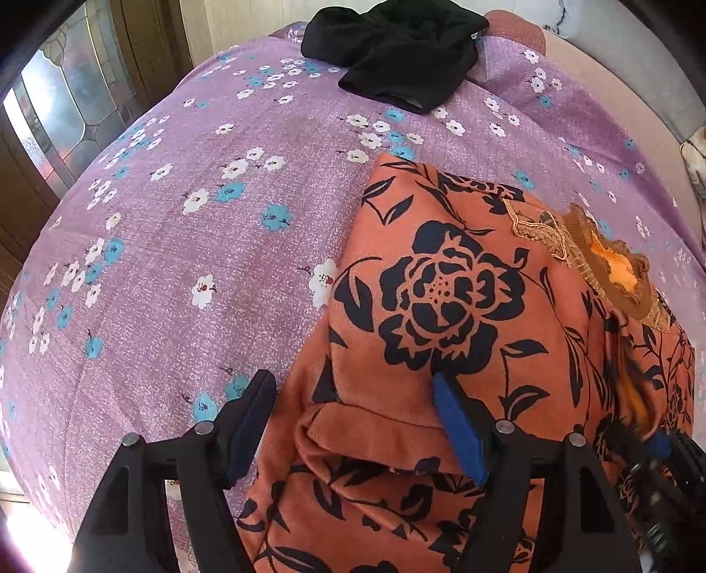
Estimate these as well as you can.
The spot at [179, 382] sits 11.8 centimetres from the camera.
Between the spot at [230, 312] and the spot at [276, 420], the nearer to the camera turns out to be the spot at [276, 420].
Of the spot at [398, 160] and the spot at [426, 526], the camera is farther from the spot at [398, 160].
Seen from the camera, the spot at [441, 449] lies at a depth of 9.6 centimetres.
